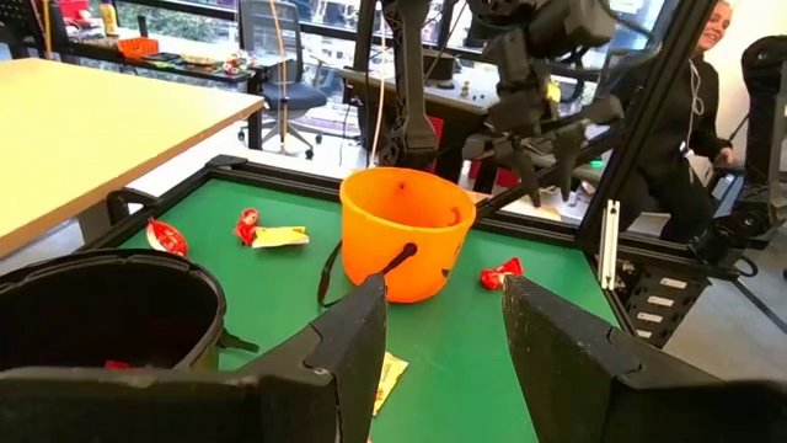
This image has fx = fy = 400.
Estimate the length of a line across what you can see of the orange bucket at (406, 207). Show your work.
Actual span ≈ 16.0 cm
Edge pixels: (342, 206), (456, 258)
Span in the image = √((456 - 342)² + (258 - 206)²) = 125 px
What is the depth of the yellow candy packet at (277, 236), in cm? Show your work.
Actual span ≈ 7.5 cm
Edge pixels: (254, 238), (306, 235)
Span in the image = √((306 - 254)² + (238 - 235)²) = 52 px
Depth = focal length · actual span / span in the image = 400 · 7.5 / 52 = 57.7 cm
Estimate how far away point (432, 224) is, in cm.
61.4
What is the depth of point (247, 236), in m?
0.590
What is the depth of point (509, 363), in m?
0.474
